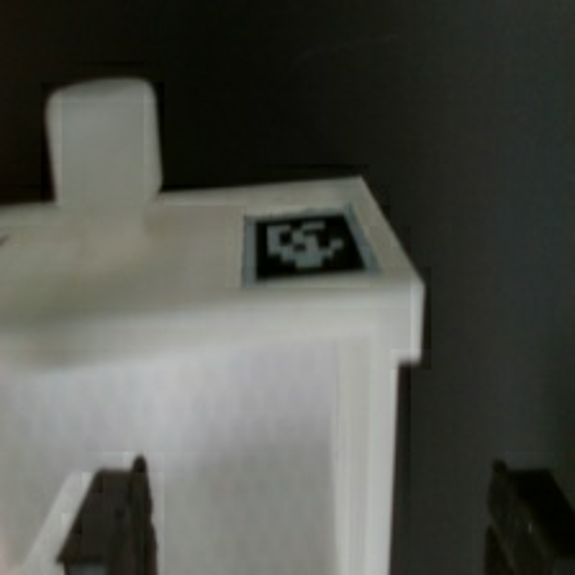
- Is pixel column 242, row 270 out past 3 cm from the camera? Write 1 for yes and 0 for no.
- 1
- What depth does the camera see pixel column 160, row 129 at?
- Approx. 10.0 cm.
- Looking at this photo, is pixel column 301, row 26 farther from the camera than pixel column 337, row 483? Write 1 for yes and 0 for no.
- 0
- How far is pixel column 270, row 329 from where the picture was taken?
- Approx. 6.5 cm.
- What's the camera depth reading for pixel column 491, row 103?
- Approx. 10.6 cm.
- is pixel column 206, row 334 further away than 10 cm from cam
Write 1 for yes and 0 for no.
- 0
